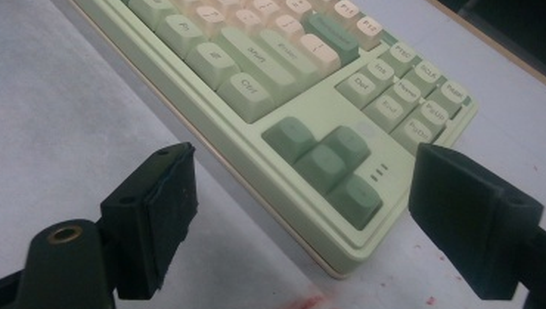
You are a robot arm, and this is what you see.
Estimate how far from the lens the spot at pixel (73, 2) is. Measure in mm.
Answer: Around 177 millimeters.
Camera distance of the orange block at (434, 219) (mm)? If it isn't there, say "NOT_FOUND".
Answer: NOT_FOUND
How far is the spot at pixel (335, 133) to the spot at pixel (369, 247) (mm)?
Answer: Around 52 millimeters.
Locate any arrow keys and estimate the distance from the camera (mm). If it isn't there, say "NOT_FOUND".
Answer: (328, 160), 134 millimeters
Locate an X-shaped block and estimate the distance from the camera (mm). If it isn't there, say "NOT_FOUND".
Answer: NOT_FOUND
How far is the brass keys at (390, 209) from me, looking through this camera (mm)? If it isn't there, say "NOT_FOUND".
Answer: NOT_FOUND
